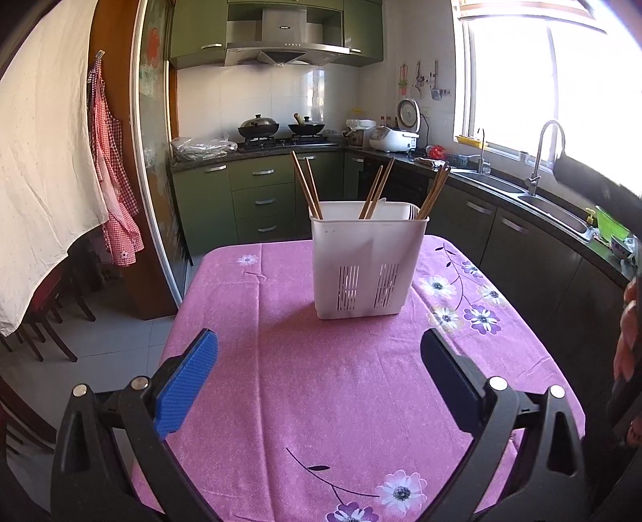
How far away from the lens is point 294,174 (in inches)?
67.91

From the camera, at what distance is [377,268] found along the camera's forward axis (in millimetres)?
306

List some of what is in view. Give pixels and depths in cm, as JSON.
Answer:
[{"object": "white slotted utensil holder", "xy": [367, 261], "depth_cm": 29.8}, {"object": "pink flowered tablecloth", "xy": [321, 385], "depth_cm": 26.3}]

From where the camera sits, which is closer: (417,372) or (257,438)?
(257,438)

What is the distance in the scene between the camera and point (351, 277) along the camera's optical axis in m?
0.312

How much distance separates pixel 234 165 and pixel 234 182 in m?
0.118

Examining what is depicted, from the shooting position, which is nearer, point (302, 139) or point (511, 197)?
point (511, 197)

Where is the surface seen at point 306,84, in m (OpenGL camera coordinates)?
(-0.109, 1.643, -1.838)

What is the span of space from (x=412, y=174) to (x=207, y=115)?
67.30 inches

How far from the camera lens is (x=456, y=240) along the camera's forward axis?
999 mm

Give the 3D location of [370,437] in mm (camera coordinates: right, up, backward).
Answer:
(54, -179, -205)

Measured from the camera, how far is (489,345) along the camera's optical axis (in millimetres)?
290

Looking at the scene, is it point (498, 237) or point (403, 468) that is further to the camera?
point (498, 237)

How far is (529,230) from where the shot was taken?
63.3 centimetres

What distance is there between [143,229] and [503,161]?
2000 millimetres

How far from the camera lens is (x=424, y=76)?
4.480 ft

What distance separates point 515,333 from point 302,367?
1.141 feet

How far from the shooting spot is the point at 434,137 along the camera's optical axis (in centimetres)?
151.1
